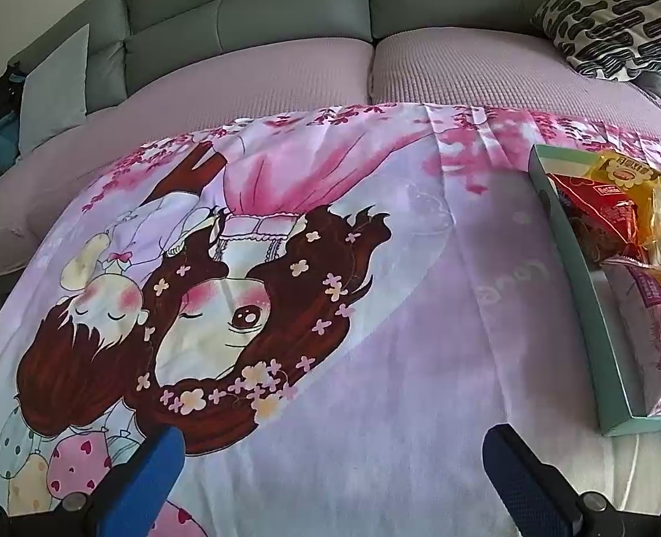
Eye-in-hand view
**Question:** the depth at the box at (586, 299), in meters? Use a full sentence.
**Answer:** The depth of the box at (586, 299) is 0.161 metres.

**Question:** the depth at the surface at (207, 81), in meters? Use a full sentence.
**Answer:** The photo places the surface at (207, 81) at a depth of 0.638 metres.

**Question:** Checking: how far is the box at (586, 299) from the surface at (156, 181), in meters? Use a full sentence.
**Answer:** Taking depth into account, the box at (586, 299) and the surface at (156, 181) are 0.400 metres apart.

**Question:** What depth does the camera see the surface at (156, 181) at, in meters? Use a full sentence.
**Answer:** From the viewpoint of this photo, the surface at (156, 181) is 0.350 metres away.

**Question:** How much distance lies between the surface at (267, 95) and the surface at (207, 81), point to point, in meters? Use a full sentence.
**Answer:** The distance of the surface at (267, 95) from the surface at (207, 81) is about 0.243 metres.

